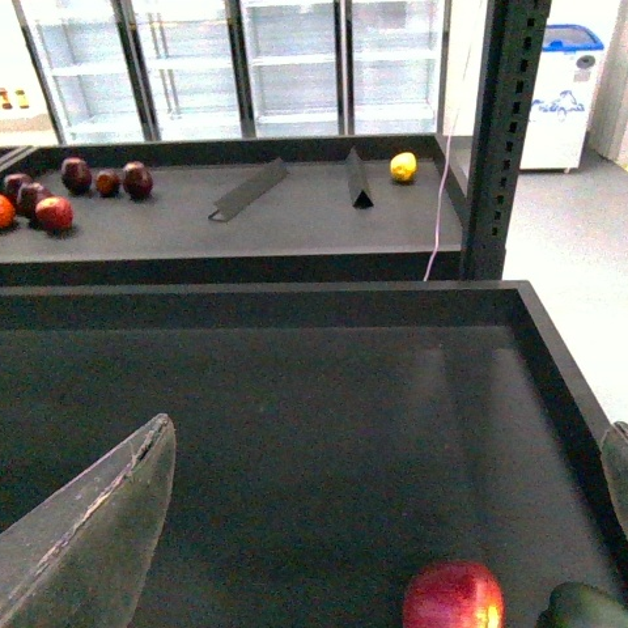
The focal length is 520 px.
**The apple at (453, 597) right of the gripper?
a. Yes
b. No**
a

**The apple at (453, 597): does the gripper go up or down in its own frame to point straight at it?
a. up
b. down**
b

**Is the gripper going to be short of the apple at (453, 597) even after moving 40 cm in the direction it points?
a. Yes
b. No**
b

